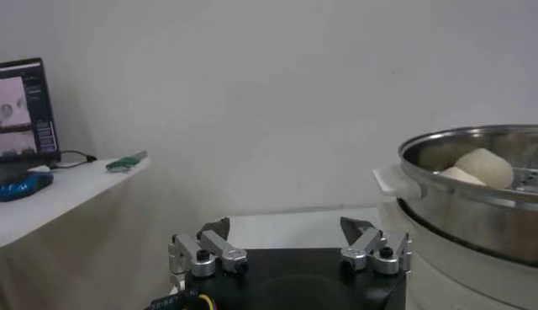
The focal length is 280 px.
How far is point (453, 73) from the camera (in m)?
0.60
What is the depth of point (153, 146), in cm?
75.0
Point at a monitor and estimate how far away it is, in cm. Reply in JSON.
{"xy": [29, 140], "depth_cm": 68.9}
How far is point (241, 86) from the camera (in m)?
0.67
